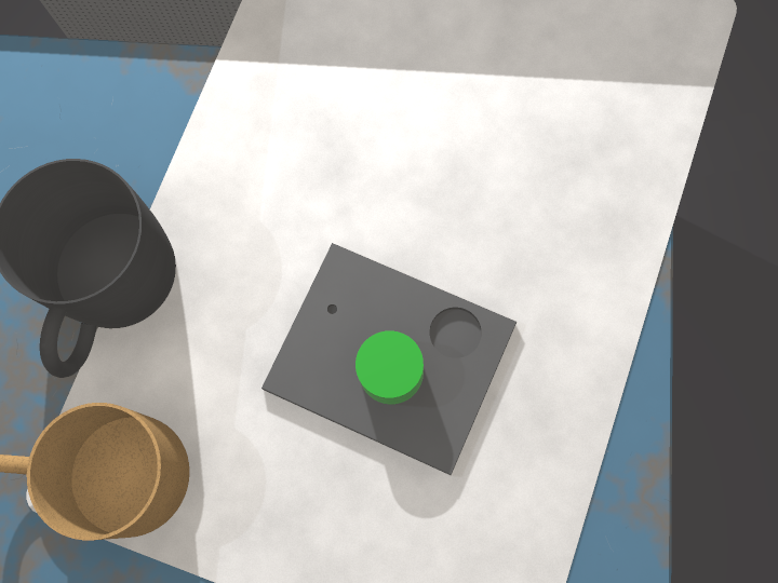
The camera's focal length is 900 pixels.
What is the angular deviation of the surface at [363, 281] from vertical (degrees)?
90
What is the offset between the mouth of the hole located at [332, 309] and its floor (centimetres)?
0.4
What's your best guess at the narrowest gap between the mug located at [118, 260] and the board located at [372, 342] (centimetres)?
8.7
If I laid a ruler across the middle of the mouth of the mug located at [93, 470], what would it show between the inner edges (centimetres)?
7.4
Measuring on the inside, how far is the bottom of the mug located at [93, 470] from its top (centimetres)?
6.3
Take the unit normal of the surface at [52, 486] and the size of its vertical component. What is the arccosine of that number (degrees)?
90
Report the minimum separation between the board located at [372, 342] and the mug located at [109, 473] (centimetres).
6.2
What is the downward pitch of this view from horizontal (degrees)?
76
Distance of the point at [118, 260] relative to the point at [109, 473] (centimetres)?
14.3
